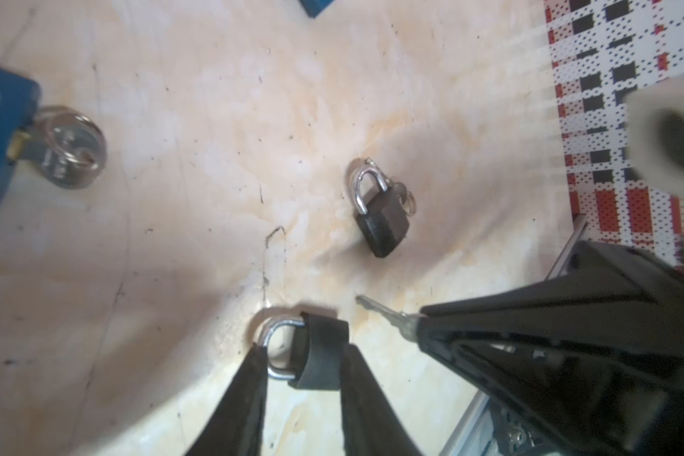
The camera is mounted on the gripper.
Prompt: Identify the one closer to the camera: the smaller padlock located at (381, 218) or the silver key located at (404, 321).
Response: When the smaller padlock located at (381, 218) and the silver key located at (404, 321) are compared by distance to the camera, the closer is the silver key.

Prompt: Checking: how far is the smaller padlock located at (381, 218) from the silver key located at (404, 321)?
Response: A straight line from the smaller padlock located at (381, 218) to the silver key located at (404, 321) would be 54 mm long.

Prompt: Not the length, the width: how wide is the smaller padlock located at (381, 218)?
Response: For the smaller padlock located at (381, 218), the width is 48 mm.

